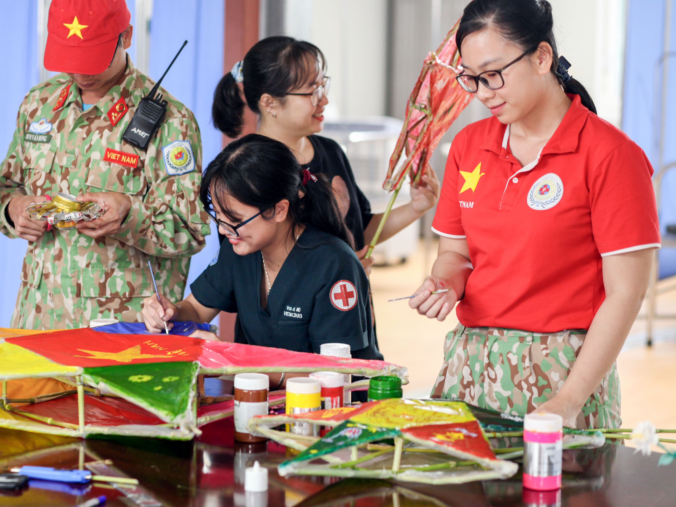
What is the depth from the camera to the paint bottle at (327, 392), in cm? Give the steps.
Edge pixels: (327, 371), (327, 409)
True size across the line of sight: about 5.7 cm
Apparent size = 409 - 371 = 38 px
Focal length: about 2230 px
Distance from the camera = focal length * true size / apparent size = 2230 * 5.7 / 38 = 334.5 cm
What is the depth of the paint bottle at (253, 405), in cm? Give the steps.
Edge pixels: (251, 372), (250, 442)
True size across the line of sight: about 10.3 cm
Apparent size = sqrt((251 - 250)^2 + (442 - 372)^2) = 70 px
Distance from the camera = focal length * true size / apparent size = 2230 * 10.3 / 70 = 328.1 cm
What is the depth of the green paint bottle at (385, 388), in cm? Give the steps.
Edge pixels: (367, 390), (402, 390)
True size across the line of sight: about 5.1 cm
Apparent size = 402 - 367 = 35 px
Distance from the camera = focal length * true size / apparent size = 2230 * 5.1 / 35 = 324.9 cm
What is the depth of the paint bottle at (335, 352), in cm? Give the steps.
Edge pixels: (342, 343), (344, 403)
True size across the line of sight: about 9.3 cm
Apparent size = sqrt((344 - 342)^2 + (403 - 343)^2) = 60 px
Distance from the camera = focal length * true size / apparent size = 2230 * 9.3 / 60 = 345.6 cm
